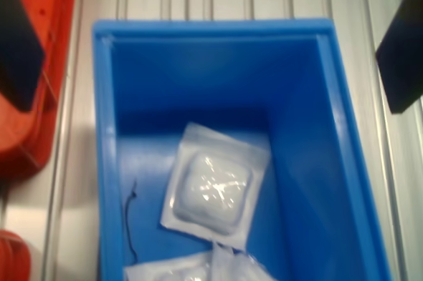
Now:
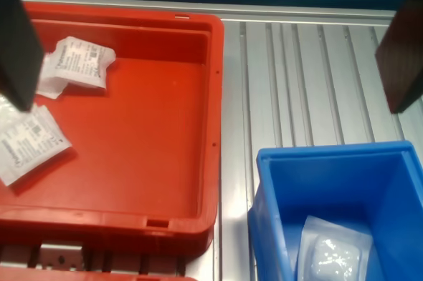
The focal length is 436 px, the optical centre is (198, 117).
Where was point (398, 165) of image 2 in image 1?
[310, 56]
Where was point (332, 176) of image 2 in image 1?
[218, 69]
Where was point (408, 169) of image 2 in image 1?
[322, 62]
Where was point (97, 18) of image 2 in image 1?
out of view
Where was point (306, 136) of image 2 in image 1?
[204, 15]
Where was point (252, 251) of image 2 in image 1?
hidden
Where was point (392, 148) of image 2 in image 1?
[303, 29]
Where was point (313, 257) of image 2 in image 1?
[187, 180]
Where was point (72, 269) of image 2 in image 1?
out of view
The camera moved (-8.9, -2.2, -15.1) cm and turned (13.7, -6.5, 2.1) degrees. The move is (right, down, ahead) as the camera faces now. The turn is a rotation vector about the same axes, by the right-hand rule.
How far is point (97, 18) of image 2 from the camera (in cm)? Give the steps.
In image 1: out of view, so can't triangulate
Depth ≈ 58.0 cm
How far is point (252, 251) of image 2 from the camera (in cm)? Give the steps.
In image 1: hidden, so can't triangulate
Depth ≈ 48.9 cm
